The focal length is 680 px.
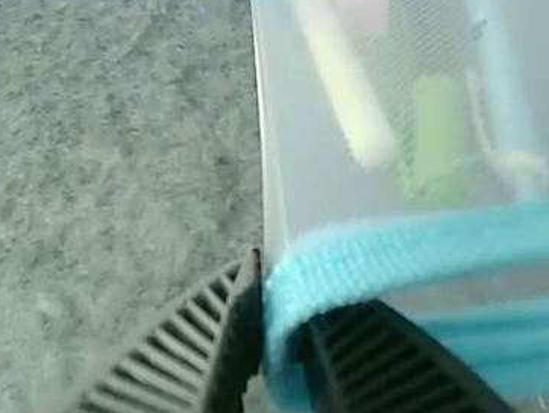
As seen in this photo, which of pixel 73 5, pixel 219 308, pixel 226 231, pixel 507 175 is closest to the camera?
pixel 219 308

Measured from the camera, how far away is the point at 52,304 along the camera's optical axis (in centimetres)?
20.1

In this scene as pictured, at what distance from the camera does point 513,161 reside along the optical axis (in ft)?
0.556

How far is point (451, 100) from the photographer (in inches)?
7.12

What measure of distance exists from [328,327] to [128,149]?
5.06 inches

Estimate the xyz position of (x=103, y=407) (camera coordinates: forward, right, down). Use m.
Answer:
(0.089, -0.021, 0.024)

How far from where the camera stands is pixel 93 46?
0.239 m

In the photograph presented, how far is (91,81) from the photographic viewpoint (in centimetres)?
23.2

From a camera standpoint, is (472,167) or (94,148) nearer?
(472,167)

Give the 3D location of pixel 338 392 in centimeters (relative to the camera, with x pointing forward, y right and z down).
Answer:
(9.1, 0.9, 2.4)

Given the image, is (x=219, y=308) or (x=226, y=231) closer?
(x=219, y=308)

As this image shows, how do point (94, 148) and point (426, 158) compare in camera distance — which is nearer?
point (426, 158)

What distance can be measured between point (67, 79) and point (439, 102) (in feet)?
0.415

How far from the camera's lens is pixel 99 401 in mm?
89

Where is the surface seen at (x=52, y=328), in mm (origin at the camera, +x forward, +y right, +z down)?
(198, -60, 33)

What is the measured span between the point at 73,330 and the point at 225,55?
0.094 meters

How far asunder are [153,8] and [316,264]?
6.27 inches

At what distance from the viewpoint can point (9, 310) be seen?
204 mm

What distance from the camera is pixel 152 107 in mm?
222

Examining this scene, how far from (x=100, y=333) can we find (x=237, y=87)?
82 millimetres

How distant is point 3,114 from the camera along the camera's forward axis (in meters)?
0.235

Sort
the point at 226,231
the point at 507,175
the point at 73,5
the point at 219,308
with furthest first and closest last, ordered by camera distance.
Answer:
the point at 73,5 > the point at 226,231 > the point at 507,175 > the point at 219,308
